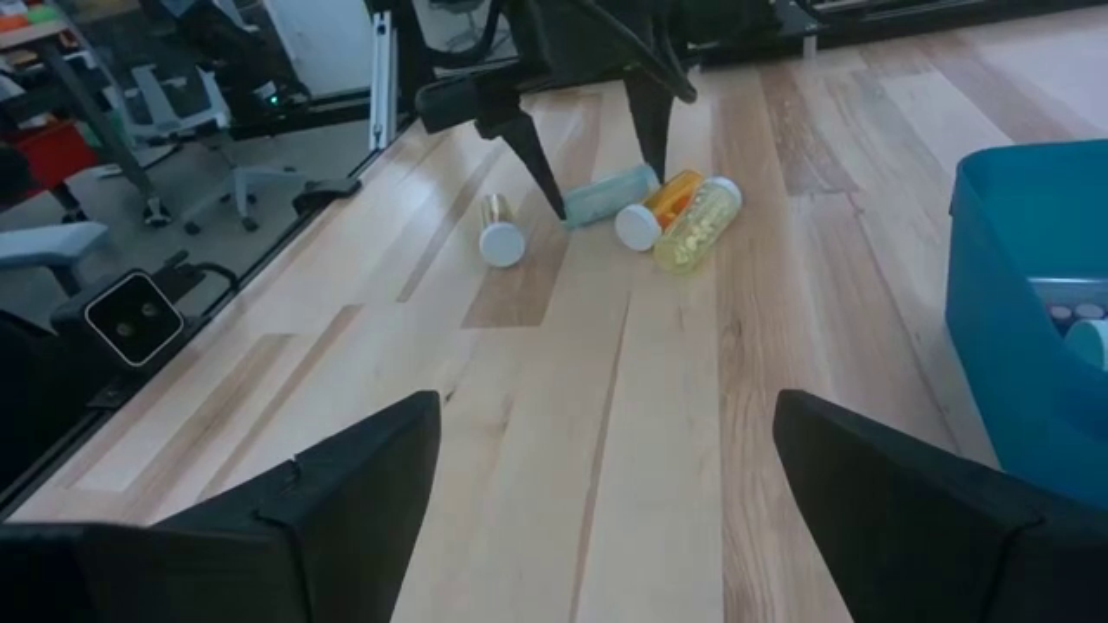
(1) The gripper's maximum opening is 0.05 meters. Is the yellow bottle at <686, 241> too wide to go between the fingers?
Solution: No.
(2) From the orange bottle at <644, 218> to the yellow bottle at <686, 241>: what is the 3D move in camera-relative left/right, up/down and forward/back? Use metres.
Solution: 0.022 to the right, 0.013 down and 0.003 back
